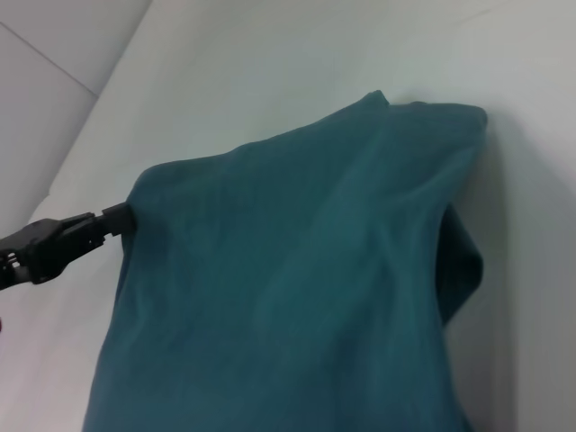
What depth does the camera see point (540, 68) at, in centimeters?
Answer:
Maybe 29.5 cm.
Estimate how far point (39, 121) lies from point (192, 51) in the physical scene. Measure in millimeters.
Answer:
Looks like 323 mm.
